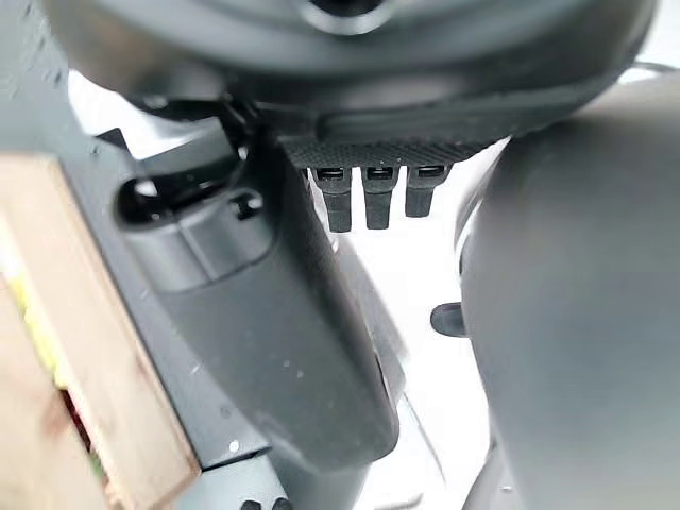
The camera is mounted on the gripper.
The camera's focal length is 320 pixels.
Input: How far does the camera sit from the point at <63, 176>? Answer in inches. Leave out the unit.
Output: 12.8
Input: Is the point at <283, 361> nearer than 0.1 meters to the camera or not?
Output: yes
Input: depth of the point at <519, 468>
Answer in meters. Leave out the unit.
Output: 0.087
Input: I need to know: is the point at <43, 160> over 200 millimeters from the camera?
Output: yes
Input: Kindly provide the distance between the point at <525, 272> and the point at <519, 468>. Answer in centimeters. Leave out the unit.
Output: 5.4
